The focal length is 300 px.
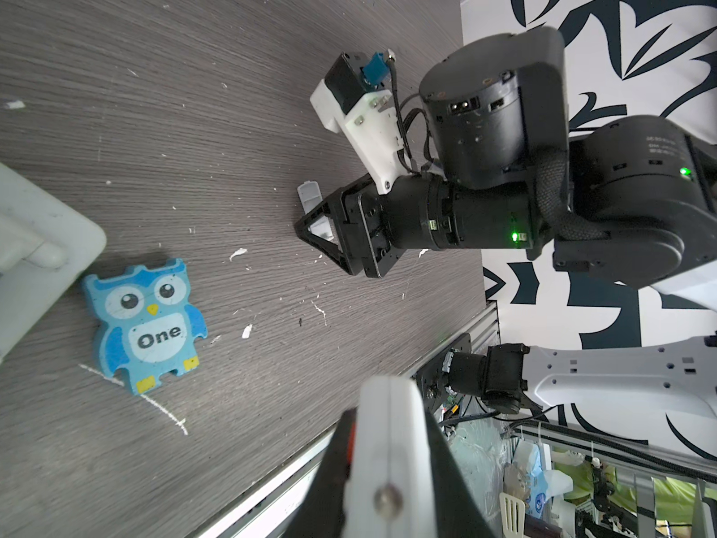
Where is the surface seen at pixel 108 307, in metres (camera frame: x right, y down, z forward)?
(-0.136, 0.019, 0.180)

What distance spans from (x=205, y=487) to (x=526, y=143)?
299mm

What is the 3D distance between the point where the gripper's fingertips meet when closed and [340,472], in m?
0.028

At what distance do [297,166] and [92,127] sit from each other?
0.148 m

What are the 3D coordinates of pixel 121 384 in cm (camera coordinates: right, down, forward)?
(-14.2, 6.5, 19.9)

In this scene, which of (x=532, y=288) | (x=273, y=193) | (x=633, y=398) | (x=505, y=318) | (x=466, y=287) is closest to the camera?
(x=273, y=193)

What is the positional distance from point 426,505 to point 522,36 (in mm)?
173

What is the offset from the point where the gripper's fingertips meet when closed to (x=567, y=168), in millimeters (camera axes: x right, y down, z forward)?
(99, -95, 47)

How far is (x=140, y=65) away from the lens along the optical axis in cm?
20.8

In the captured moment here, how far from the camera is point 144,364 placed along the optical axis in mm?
192

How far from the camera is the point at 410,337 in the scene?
0.444m

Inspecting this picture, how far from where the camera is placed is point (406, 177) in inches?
8.98

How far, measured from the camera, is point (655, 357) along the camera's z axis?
11.51 inches

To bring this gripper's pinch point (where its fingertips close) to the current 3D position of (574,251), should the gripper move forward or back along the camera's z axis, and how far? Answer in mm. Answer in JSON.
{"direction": "forward", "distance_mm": 60}

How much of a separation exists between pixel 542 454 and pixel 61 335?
1.008 meters

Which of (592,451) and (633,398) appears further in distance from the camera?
(592,451)

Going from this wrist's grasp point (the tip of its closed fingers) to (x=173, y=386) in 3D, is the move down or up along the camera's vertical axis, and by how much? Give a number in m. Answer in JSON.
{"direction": "down", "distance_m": 0.027}

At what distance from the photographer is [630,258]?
0.142 metres

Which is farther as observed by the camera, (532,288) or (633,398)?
(532,288)

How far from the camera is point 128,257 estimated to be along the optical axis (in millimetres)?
202

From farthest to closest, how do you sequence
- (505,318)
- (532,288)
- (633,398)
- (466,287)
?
(505,318), (532,288), (466,287), (633,398)

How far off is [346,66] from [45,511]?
0.292 m

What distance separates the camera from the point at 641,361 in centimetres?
30.1

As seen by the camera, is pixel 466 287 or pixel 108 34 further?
pixel 466 287

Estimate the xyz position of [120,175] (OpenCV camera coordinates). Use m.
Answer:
(-0.147, -0.055, 0.200)

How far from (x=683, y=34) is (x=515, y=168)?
0.679 meters

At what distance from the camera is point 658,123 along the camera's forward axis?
0.149 meters
